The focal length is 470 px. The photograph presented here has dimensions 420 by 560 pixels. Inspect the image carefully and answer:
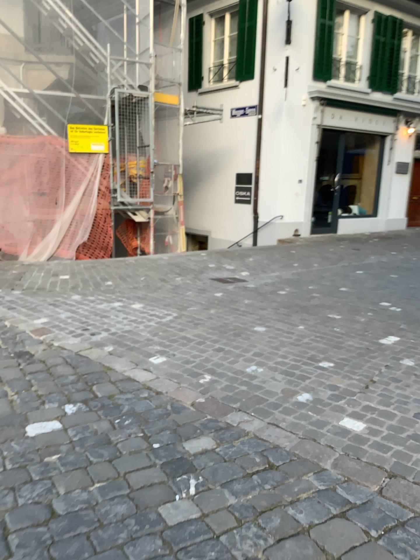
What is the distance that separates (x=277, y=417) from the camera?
2496mm

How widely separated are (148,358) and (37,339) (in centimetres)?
96

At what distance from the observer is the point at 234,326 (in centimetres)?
407

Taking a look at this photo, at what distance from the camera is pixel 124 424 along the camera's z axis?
2406mm

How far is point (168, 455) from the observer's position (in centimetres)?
215

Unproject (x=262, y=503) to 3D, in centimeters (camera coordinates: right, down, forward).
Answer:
(21, 89, 181)

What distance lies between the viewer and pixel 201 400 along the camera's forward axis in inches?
106

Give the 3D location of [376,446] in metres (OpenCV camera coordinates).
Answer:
(0.79, 0.81, 2.22)

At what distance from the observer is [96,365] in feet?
10.4

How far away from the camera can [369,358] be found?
10.9 feet

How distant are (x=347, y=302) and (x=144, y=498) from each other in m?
3.61

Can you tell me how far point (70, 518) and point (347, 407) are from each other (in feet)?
5.13

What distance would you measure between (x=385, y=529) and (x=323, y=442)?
582mm

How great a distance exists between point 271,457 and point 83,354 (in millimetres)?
1704

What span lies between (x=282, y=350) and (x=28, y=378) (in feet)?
5.78

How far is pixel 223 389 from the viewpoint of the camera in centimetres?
284

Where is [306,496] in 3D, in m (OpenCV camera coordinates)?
(0.39, 0.89, 1.86)

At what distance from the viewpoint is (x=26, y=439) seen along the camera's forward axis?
7.28 feet
